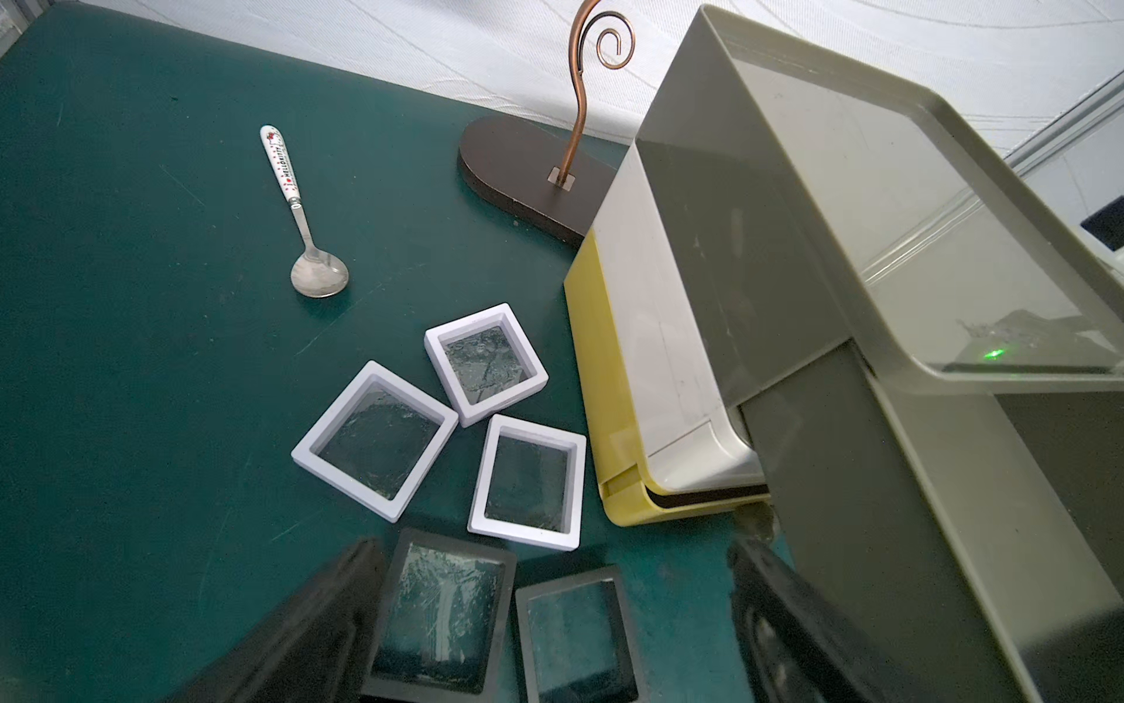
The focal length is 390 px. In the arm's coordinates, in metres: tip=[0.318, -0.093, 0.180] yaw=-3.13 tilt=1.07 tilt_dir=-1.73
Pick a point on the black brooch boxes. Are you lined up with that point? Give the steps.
Black brooch boxes: at (442, 609)
Where the gripper would land if it went straight down: (472, 592)
Offset right in the picture ~ -0.016 m
Offset up in the picture ~ -0.008 m
Picture right, in the arm's axes = (cos(yaw), sin(yaw)) = (cos(-3.13), sin(-3.13)) = (-1.000, -0.012)
Picture up, in the arm's axes = (-sin(yaw), cos(yaw)) = (0.012, -1.000)
Move = offset right * picture right + offset up * picture up = -0.016 * (-1.000, -0.012) + (-0.008) * (0.012, -1.000) = (0.016, 0.008) m
Target = tip + move = (0.318, -0.093) + (0.016, 0.008) = (0.334, -0.085) m
Distance to move = sqrt(0.016**2 + 0.008**2) = 0.018 m
Lined up (within 0.02 m)? 0.018 < 0.02, so yes
